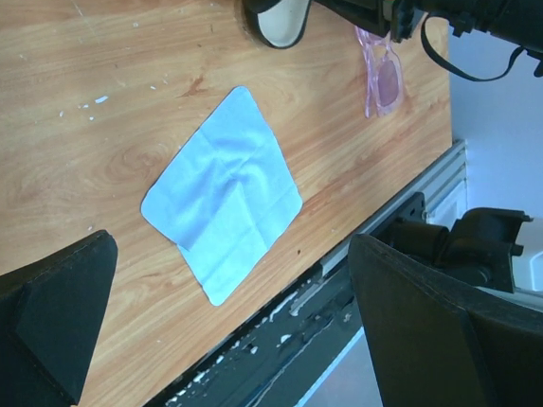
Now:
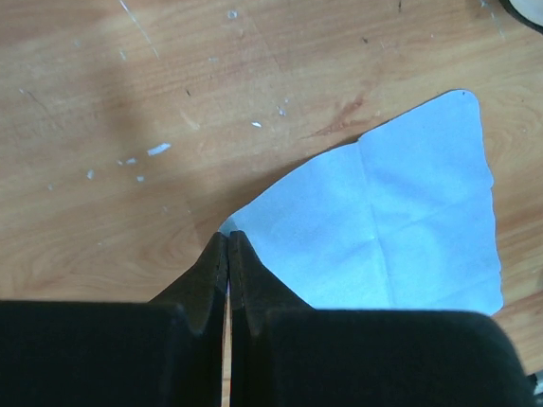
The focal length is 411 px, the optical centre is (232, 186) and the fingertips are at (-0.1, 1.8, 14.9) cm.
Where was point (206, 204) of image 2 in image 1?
[129, 137]
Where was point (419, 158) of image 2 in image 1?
[234, 127]
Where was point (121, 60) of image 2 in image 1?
[79, 43]
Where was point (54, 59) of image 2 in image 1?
[42, 38]
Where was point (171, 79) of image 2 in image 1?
[107, 57]
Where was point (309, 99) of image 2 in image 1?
[177, 75]
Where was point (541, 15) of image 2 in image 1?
[274, 40]
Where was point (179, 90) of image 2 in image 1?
[111, 64]
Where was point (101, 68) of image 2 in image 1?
[68, 47]
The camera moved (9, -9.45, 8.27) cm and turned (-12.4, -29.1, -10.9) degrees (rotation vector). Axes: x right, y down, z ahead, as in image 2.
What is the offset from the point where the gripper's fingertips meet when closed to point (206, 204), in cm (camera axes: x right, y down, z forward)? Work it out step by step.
Match in image 1: (129, 137)
Lens distortion: small
With the camera's turn undone = (129, 137) rotated by (12.4, 29.1, 10.9) degrees = (363, 41)
Shift in y = 41 - 204 = -163 px
Pixels from centre = 41 - 186 = -145 px
Depth = (focal length * move down - pixels from centre * move ahead) / shift = (411 * (-9.45) - (-145) * 8.27) / (-163) = (-3883.95 - (-1199.15)) / (-163) = -2684.8 / (-163) = 16.5 cm
Right of the camera = (x - centre x) * depth / focal length = (206 - 232) * 16.5 / 411 = -1.0 cm
Down from the camera = (y - centre y) * depth / focal length = (204 - 186) * 16.5 / 411 = 0.7 cm
From the fingertips = (right, down, depth) - fingertips = (-1.0, 0.7, 16.5) - (-0.1, 1.8, 14.9) = (-0.9, -1.1, 1.6) cm
Between the fingers? no
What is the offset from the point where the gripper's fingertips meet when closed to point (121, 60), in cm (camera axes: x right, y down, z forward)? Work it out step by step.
Match in image 1: (79, 43)
Lens distortion: small
With the camera's turn undone = (79, 43) rotated by (12.4, 29.1, 10.9) degrees = (331, -68)
Shift in x = 331 - 121 = 210 px
Pixels from centre = 331 - 232 = 99 px
Depth = (focal length * move right - pixels from centre * move ahead) / shift = (411 * 9 - 99 * 8.27) / 210 = (3699 - 818.73) / 210 = 2880.27 / 210 = 13.7 cm
Right of the camera = (x - centre x) * depth / focal length = (121 - 232) * 13.7 / 411 = -3.7 cm
Down from the camera = (y - centre y) * depth / focal length = (60 - 186) * 13.7 / 411 = -4.2 cm
From the fingertips = (right, down, depth) - fingertips = (-3.7, -4.2, 13.7) - (-0.1, 1.8, 14.9) = (-3.6, -6.0, -1.2) cm
Between the fingers? no
